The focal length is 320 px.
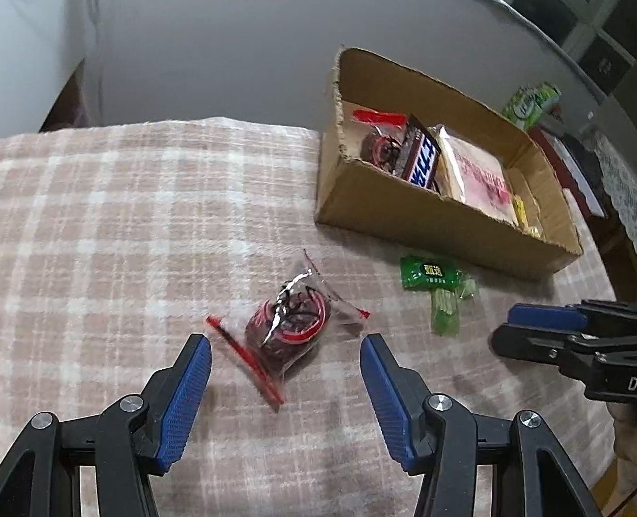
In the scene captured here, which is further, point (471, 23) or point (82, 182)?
point (471, 23)

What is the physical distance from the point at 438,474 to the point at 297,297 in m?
0.112

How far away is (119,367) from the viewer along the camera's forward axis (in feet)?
0.447

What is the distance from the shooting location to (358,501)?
13.9 centimetres

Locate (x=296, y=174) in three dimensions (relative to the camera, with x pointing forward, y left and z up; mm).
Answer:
(236, 16, 63)

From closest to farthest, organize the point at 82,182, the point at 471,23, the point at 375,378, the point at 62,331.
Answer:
the point at 375,378 → the point at 62,331 → the point at 82,182 → the point at 471,23

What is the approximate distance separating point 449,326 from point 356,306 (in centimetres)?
7.4

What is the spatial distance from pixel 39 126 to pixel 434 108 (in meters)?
0.541

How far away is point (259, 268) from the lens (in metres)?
0.191

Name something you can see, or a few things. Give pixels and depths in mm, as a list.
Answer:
- box (423, 218): 201 mm
- green carton (530, 102): 702 mm
- white wall (186, 24): 452 mm
- pink checked cloth (82, 250): 156 mm
- dark snack (289, 322): 149 mm

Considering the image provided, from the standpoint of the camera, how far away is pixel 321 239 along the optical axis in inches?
8.46

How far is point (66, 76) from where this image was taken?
370 millimetres

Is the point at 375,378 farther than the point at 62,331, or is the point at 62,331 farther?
the point at 62,331

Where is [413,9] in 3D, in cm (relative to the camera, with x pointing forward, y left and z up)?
(50.4, -21.5, 51.6)

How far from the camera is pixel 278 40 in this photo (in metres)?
0.536

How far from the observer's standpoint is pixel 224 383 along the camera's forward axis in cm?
15.3

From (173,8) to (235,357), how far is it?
0.609 metres

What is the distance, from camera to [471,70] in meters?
0.664
